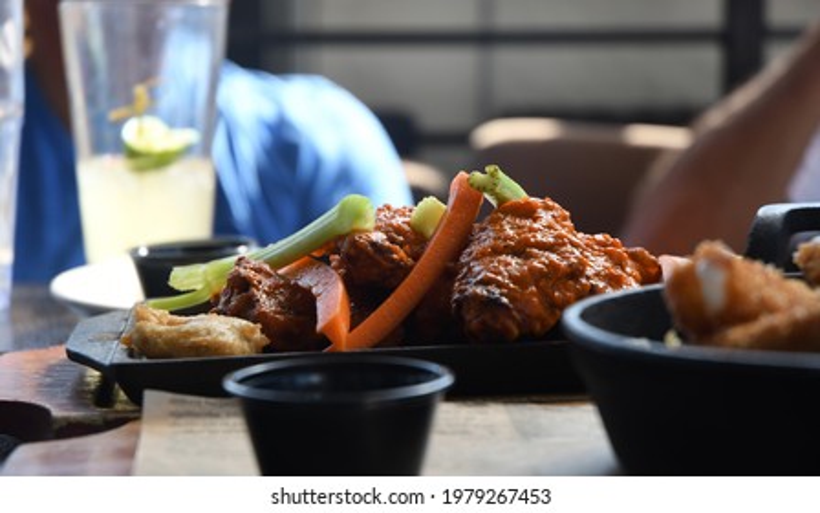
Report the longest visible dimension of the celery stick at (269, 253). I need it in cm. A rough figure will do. 11 cm.
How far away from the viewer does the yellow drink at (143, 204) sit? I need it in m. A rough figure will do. 1.48 m.
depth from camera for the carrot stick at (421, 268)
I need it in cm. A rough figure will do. 93 cm.
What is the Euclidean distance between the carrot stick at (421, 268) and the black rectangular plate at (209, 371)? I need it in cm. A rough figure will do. 10 cm.
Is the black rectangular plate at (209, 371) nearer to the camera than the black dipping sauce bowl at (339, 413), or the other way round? The black dipping sauce bowl.
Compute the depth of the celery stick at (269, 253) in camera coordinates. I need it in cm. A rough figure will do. 98 cm.
